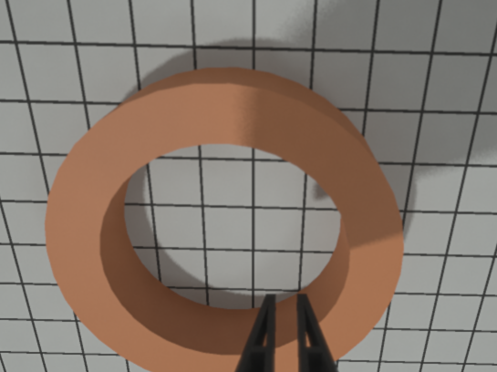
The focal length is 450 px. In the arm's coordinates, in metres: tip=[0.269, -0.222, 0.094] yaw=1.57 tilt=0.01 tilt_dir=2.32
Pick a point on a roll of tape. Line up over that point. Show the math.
Roll of tape: at (178, 321)
Spot straight below the gripper: (284, 226)
Offset right in the picture ≈ -0.039 m
Offset up in the picture ≈ -0.031 m
Picture right, in the arm's axes = (cos(yaw), sin(yaw)) = (cos(1.57), sin(1.57)) = (0.001, 1.000)
Picture up, in the arm's axes = (-sin(yaw), cos(yaw)) = (-1.000, 0.001)
Move = offset right × picture right + offset up × picture up = -0.039 × (0.001, 1.000) + (-0.031) × (-1.000, 0.001) = (0.031, -0.039) m
New position = tip + move = (0.269, -0.222) + (0.031, -0.039) = (0.300, -0.261) m
Length of the move = √(0.031² + (-0.039)²) = 0.050 m
Already lined up (within 0.02 m)? 0.050 ≥ 0.02, so no
